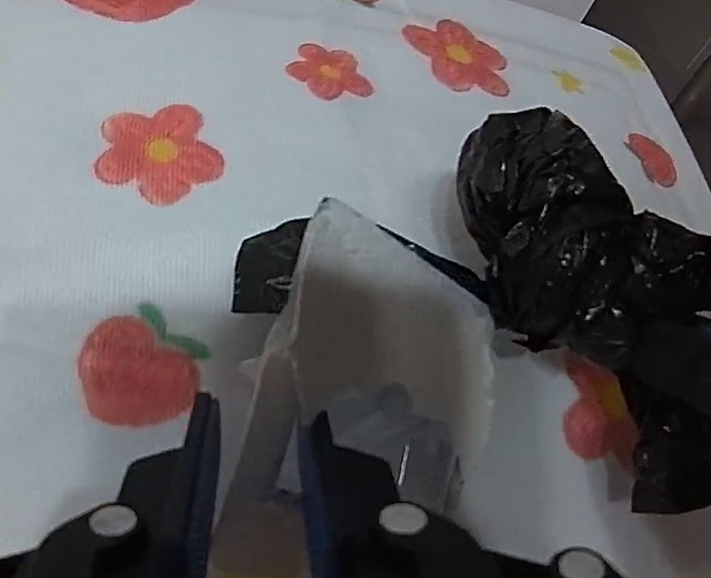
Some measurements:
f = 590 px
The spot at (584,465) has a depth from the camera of 7.2 inches.
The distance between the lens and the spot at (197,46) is 8.6 inches.
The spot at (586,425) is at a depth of 7.5 inches.
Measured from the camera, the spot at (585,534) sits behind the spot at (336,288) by 2.3 inches.
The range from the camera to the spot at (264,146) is 8.0 inches.
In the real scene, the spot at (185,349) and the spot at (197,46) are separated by 5.2 inches, point to point.
